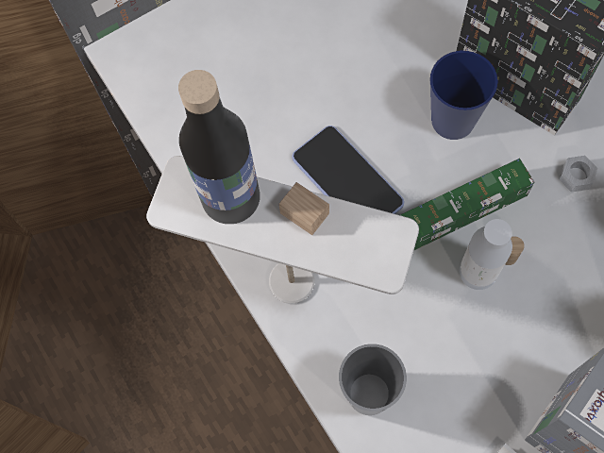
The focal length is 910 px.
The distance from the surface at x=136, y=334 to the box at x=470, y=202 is 923 mm.
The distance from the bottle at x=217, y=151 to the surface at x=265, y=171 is 400 mm.
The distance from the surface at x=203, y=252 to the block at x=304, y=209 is 996 mm.
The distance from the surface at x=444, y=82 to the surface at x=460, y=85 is 24 mm.
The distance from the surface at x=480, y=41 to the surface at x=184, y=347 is 947 mm.
